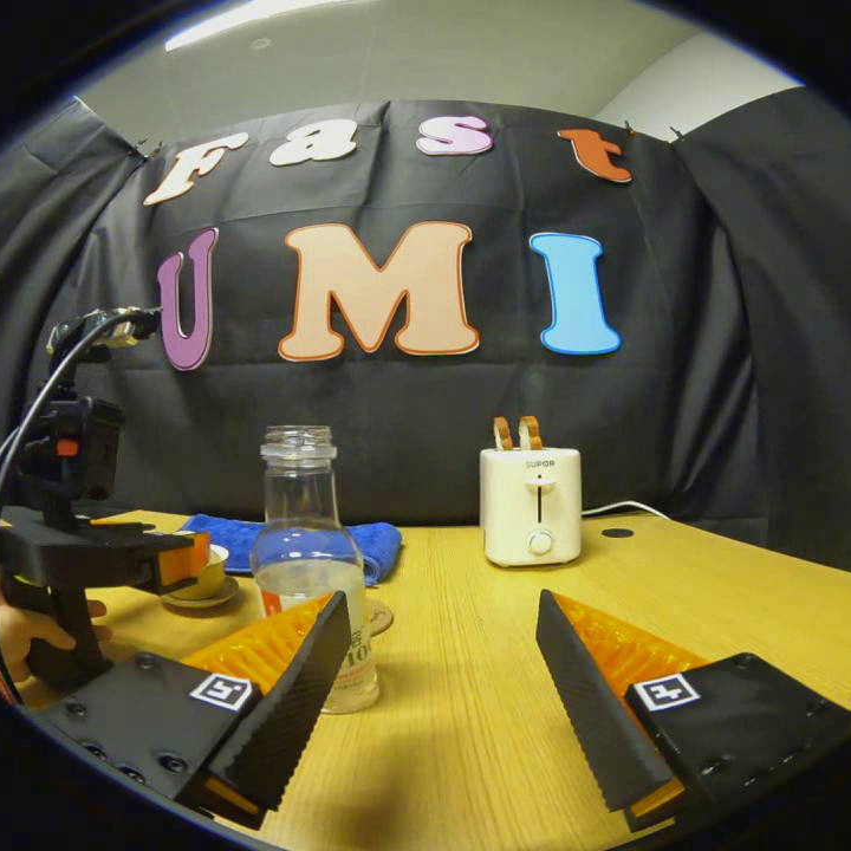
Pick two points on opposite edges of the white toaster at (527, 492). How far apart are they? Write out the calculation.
Actual size ≈ 12.9 cm
Edge pixels: (480, 492), (580, 492)
Size in pixels = 580 − 480 = 100 px
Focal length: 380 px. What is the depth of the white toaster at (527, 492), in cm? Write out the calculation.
Depth = focal length × actual size ÷ size in pixels = 380 × 12.9 ÷ 100 = 49.0 cm
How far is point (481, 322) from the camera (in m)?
0.670
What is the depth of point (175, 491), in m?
0.673
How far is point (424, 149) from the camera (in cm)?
67.4
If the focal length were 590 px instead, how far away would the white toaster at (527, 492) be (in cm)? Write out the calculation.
Depth = focal length × actual size ÷ size in pixels = 590 × 12.9 ÷ 100 = 76.1 cm
